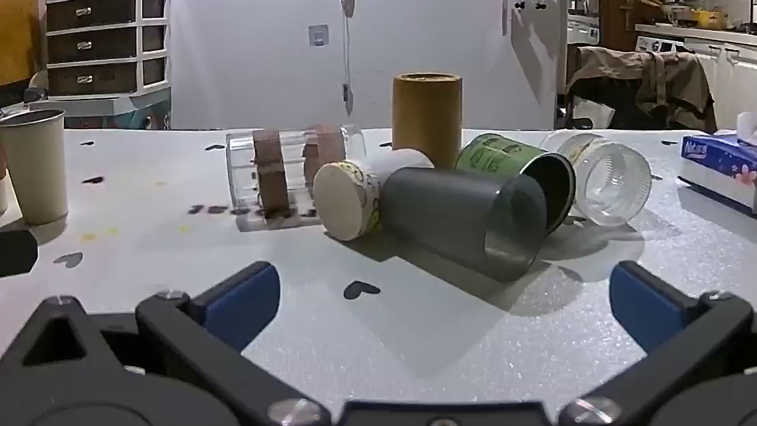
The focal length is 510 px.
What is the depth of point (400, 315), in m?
0.314
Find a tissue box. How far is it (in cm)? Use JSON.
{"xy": [740, 171], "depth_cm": 46.3}
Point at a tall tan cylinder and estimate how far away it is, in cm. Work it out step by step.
Pixel: (428, 116)
Edges: (391, 119), (461, 120)
Size in pixels = √((461 - 391)² + (120 - 119)²) = 70 px
True size ≈ 7.0 cm
Depth = focal length · true size / size in pixels = 510 · 7.0 / 70 = 51.0 cm
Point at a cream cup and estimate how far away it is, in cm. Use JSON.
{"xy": [352, 195], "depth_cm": 39.9}
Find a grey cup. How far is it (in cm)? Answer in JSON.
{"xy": [462, 222], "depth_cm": 34.5}
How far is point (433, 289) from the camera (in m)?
0.348
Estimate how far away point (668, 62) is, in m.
1.395
